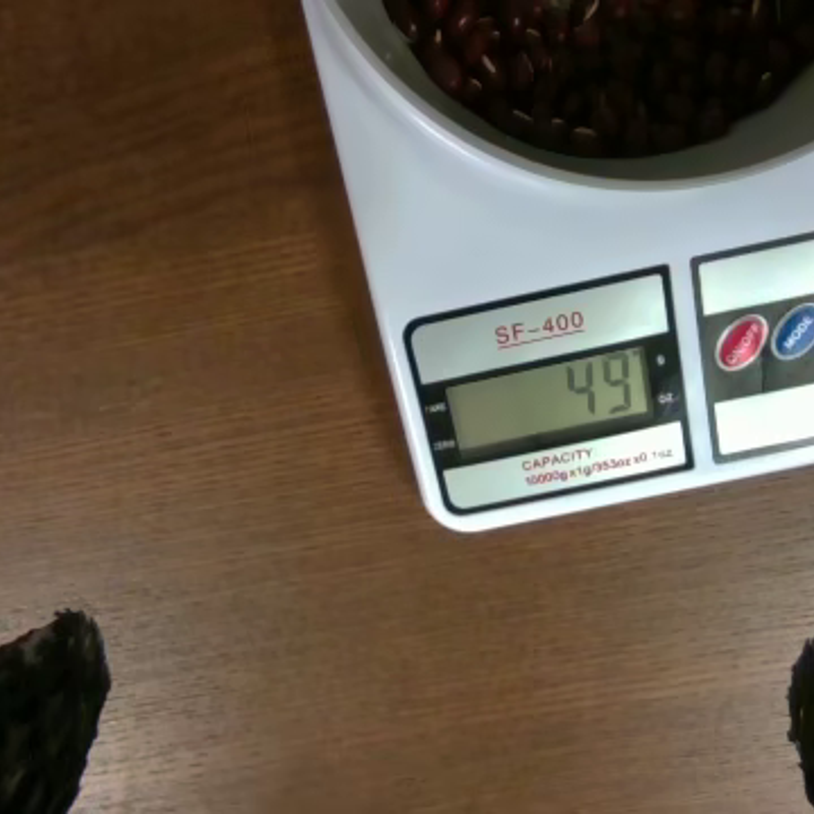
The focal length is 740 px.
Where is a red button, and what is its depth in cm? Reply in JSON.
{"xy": [745, 338], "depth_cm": 18.8}
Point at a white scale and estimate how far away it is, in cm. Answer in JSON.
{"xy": [654, 342], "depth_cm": 18.9}
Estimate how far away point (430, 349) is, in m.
0.189
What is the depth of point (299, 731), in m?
0.233
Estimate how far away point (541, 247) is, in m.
0.181
